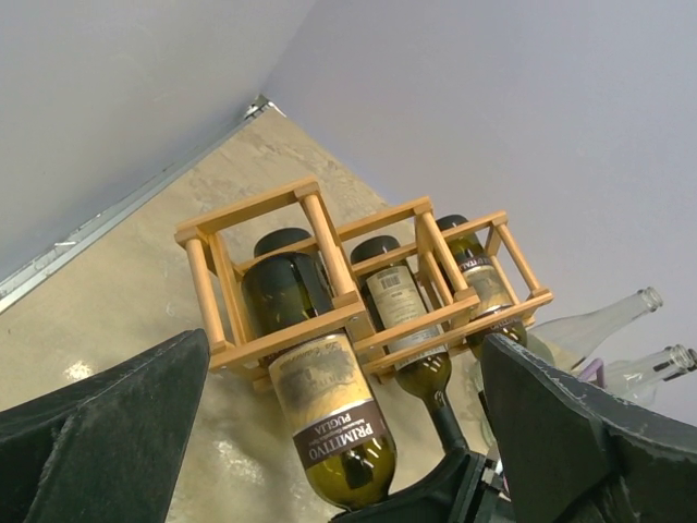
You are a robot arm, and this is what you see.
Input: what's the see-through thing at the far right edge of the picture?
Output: it's a clear glass bottle.
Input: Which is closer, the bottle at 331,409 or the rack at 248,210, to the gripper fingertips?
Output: the bottle
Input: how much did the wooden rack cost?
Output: can't tell from the photo.
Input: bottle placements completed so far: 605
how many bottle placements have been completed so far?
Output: 605 bottle placements have been completed so far.
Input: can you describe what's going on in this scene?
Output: a wooden rack holding dark green wine bottles sits on a beige surface near plain, pale walls. a couple of clear glass bottles are off to the right, and the dark fingers of a gripper reach in from the bottom of the view.
